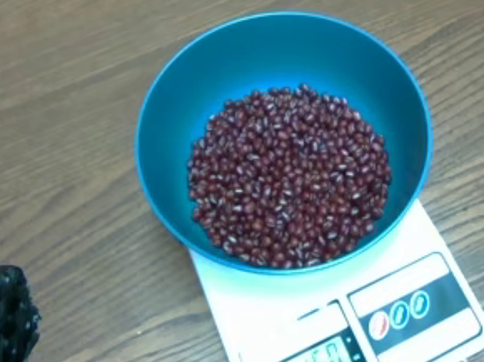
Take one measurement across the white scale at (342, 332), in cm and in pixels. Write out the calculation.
True span: about 15.6 cm
Opposite edges: (224, 343), (468, 285)
Span in pixels = sqrt((468 - 224)^2 + (343 - 285)^2) = 251 px
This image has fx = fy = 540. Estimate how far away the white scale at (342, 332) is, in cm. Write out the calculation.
Depth = focal length * true span / span in pixels = 540 * 15.6 / 251 = 33.6 cm
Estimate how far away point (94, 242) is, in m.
0.38
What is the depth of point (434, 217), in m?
0.39
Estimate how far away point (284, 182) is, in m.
0.34
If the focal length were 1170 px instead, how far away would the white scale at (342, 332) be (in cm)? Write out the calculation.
Depth = focal length * true span / span in pixels = 1170 * 15.6 / 251 = 72.7 cm
